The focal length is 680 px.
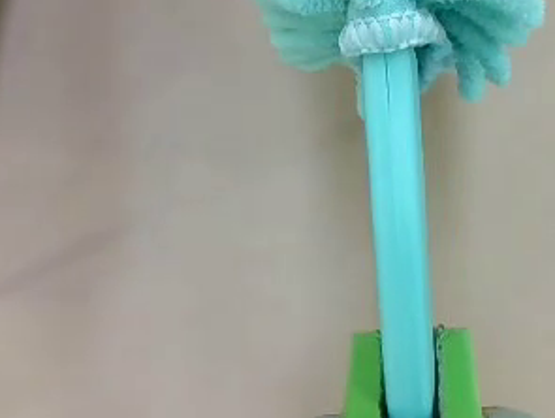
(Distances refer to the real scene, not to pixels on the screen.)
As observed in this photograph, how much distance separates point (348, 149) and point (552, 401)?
170 mm

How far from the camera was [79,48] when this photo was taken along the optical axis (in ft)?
1.231

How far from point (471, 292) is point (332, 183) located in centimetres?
9.1

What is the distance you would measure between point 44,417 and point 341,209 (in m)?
0.199

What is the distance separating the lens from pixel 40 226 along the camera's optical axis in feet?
1.200

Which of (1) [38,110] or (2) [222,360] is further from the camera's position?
(1) [38,110]

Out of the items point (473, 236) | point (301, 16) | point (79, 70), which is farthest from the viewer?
point (79, 70)

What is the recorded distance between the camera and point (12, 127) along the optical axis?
375 millimetres

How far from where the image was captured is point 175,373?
348mm

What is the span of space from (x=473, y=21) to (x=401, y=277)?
49mm

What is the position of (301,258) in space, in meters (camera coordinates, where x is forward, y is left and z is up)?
(0.348, -0.012, -0.025)

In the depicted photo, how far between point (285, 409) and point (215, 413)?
0.119ft

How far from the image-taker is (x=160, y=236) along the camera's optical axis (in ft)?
1.172

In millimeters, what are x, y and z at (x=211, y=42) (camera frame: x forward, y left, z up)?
(366, 37, 90)

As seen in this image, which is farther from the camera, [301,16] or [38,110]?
[38,110]

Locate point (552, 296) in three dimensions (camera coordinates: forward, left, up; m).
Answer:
(0.331, -0.140, -0.046)

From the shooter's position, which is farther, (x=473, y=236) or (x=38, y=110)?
(x=38, y=110)

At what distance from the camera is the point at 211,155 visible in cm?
35.9

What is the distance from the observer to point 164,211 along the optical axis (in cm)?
35.8

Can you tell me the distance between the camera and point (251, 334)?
1.136 ft

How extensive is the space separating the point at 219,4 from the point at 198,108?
0.197ft

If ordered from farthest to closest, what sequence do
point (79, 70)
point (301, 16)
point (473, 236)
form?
point (79, 70) → point (473, 236) → point (301, 16)

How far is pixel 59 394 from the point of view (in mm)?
354
